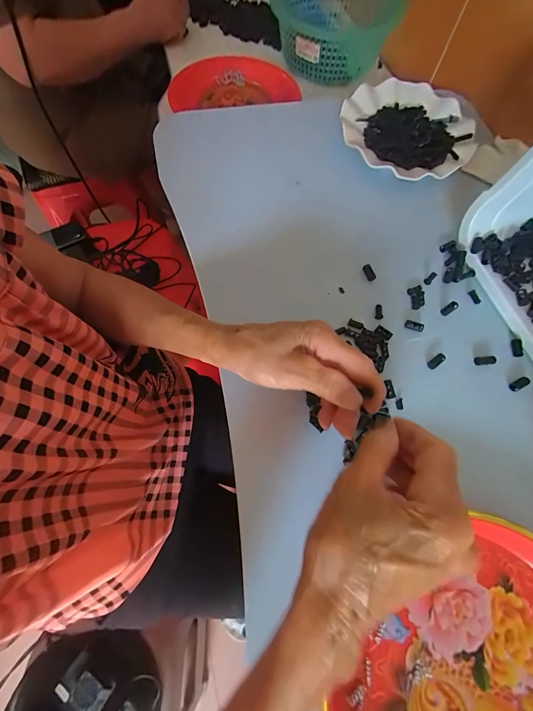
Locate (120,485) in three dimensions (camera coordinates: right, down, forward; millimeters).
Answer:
(-147, 130, 293)

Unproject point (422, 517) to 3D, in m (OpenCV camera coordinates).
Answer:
(0.076, 0.079, 0.143)

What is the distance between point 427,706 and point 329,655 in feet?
0.50

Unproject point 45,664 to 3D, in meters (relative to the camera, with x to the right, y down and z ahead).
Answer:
(-0.372, 0.519, 0.490)

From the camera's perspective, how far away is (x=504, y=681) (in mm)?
208

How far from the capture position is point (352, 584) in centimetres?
13.9

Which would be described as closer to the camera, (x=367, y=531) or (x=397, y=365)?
(x=367, y=531)

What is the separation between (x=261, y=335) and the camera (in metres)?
0.22

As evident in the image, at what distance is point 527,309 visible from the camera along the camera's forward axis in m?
0.31

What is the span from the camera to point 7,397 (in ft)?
0.56

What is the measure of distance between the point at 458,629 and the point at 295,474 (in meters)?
0.16

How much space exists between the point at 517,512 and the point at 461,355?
146 millimetres

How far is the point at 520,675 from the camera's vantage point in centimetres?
20.9

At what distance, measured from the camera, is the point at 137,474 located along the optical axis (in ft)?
1.04

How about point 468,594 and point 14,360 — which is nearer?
point 14,360

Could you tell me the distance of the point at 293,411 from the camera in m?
0.29

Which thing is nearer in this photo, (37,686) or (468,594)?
(468,594)

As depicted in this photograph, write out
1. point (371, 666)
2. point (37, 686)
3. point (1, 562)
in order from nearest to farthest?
1. point (1, 562)
2. point (371, 666)
3. point (37, 686)

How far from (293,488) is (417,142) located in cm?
45.5

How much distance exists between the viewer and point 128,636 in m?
0.53

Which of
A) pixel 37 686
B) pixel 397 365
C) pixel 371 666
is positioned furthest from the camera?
pixel 37 686

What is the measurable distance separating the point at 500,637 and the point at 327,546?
19.7cm

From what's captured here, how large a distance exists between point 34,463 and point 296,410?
0.672 feet
